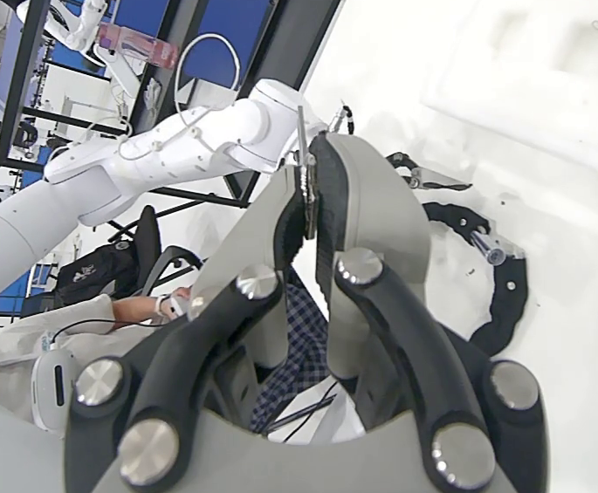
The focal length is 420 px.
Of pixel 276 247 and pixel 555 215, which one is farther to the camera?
pixel 555 215

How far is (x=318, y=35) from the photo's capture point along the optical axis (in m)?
1.11

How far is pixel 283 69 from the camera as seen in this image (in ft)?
4.17

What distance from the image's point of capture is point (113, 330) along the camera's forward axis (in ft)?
3.39

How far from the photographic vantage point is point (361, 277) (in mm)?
84

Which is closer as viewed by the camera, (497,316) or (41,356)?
(497,316)

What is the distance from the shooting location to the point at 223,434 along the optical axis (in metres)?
0.07

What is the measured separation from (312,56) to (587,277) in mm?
1000

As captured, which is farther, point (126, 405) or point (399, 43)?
point (399, 43)

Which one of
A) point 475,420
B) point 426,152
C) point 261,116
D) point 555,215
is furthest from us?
point 426,152

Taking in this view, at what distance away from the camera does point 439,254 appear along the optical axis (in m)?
0.50

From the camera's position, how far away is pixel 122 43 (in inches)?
41.12

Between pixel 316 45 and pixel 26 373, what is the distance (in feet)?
3.42

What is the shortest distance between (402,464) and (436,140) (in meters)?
0.50

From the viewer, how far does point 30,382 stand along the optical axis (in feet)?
2.92

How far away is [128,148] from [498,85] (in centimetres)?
44.8

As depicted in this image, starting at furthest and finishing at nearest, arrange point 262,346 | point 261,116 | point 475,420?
point 261,116 → point 262,346 → point 475,420

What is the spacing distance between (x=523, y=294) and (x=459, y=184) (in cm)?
13.7

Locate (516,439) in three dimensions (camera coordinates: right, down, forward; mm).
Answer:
(34, 31, 69)

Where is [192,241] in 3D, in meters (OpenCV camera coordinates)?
(-0.666, -0.041, 2.623)

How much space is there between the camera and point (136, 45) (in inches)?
41.58

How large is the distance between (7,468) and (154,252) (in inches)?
71.37

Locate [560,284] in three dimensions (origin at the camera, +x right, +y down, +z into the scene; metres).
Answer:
(0.244, 0.037, 0.384)
